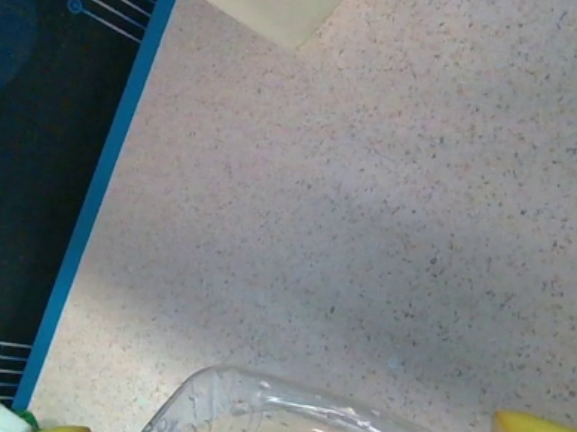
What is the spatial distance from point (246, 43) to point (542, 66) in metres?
0.307

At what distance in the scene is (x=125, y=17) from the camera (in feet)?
2.431

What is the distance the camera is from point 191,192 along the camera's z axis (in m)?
0.581

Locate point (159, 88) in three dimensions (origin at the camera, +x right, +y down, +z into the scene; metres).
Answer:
(-0.150, -0.148, 0.677)

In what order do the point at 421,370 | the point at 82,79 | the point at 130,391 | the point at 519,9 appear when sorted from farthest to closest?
the point at 82,79 > the point at 130,391 > the point at 519,9 > the point at 421,370

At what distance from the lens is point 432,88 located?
0.417 metres

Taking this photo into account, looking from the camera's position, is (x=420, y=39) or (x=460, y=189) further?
(x=420, y=39)

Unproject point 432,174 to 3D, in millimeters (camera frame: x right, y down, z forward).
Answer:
(96, -28, 397)

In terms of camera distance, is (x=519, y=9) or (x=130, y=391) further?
(x=130, y=391)

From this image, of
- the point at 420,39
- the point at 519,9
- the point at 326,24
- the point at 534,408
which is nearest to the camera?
the point at 534,408

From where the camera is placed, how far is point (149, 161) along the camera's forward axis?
2.134 feet

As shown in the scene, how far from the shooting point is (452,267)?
0.367 metres

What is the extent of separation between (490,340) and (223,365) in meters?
0.229

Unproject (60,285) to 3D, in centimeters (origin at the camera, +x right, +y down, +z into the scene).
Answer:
(-29.2, 9.0, 73.3)

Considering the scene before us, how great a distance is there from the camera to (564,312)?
316mm

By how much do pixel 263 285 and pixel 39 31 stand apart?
0.431 m

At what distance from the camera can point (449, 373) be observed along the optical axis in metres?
0.350

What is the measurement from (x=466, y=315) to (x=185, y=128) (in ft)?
1.232

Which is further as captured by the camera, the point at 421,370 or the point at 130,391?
the point at 130,391

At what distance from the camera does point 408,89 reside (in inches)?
16.97

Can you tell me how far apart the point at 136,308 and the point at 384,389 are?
12.13 inches

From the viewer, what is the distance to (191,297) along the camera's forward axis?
0.536 metres

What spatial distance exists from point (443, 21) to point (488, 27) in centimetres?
3.8
